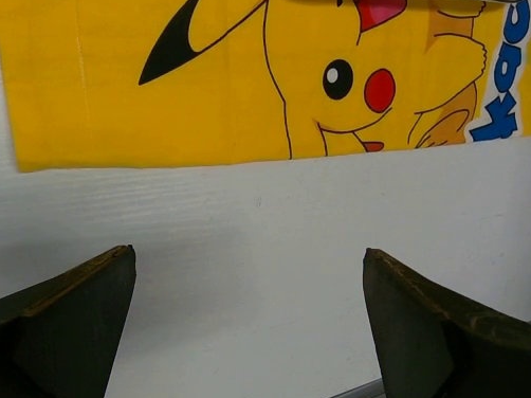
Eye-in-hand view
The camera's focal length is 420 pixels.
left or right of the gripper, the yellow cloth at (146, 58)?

Left.

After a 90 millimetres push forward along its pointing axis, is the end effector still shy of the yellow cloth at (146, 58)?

Yes.

